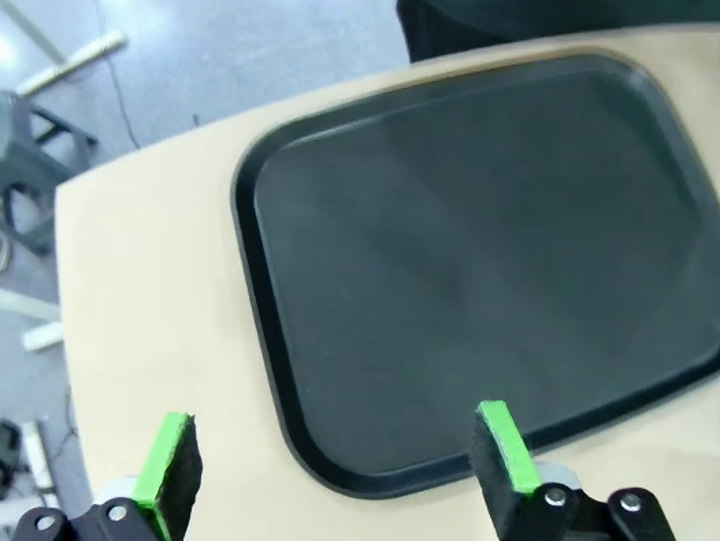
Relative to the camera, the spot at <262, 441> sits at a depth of 30.6 centimeters.
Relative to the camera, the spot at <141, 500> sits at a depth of 9.1 centimeters.
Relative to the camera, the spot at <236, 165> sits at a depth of 34.1 centimeters.
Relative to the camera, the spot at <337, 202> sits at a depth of 33.9 centimeters.
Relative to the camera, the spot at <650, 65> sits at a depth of 35.0 centimeters.
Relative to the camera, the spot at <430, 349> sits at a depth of 30.8 centimeters.
